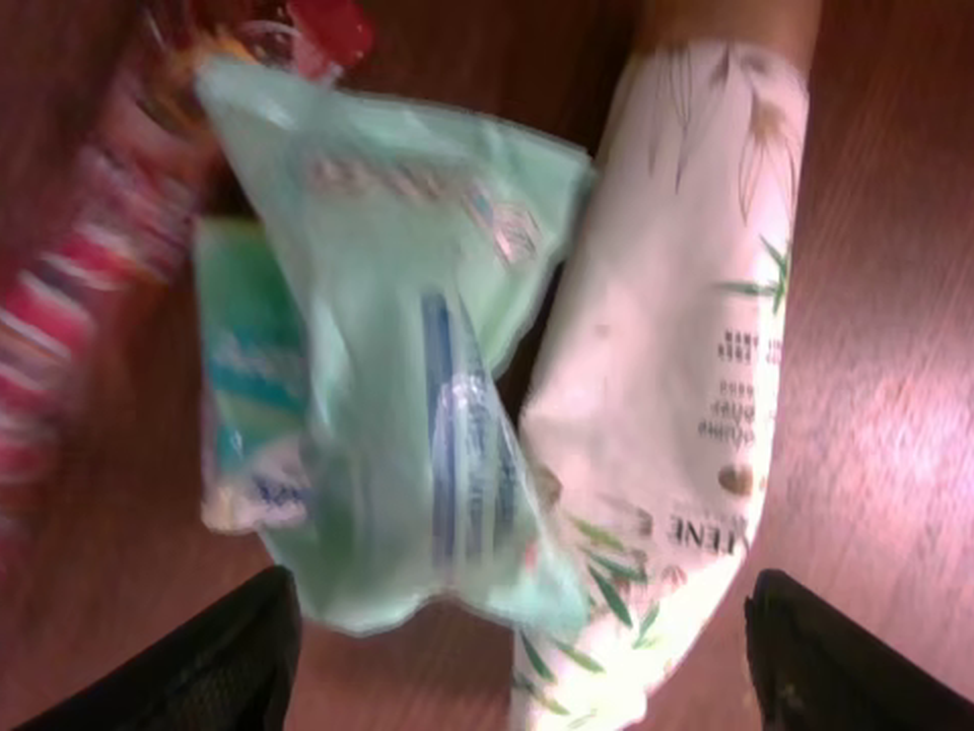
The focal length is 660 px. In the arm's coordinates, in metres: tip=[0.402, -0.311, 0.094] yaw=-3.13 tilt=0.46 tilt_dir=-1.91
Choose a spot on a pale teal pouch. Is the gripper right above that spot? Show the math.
Pale teal pouch: pixel (414, 200)
Going straight down, the gripper lands at: (484, 529)
Offset right in the picture ≈ -0.015 m
Offset up in the picture ≈ 0.071 m
Picture right, in the arm's axes = (cos(yaw), sin(yaw)) = (cos(-3.13), sin(-3.13)) = (-1.000, -0.012)
Picture up, in the arm's axes = (-sin(yaw), cos(yaw)) = (0.012, -1.000)
Move = offset right × picture right + offset up × picture up = -0.015 × (-1.000, -0.012) + 0.071 × (0.012, -1.000) = (0.016, -0.071) m
New position = tip + move = (0.402, -0.311) + (0.016, -0.071) = (0.418, -0.382) m
Distance to move = √(0.016² + (-0.071)²) = 0.073 m
Lined up (within 0.02 m)? 0.073 ≥ 0.02, so no
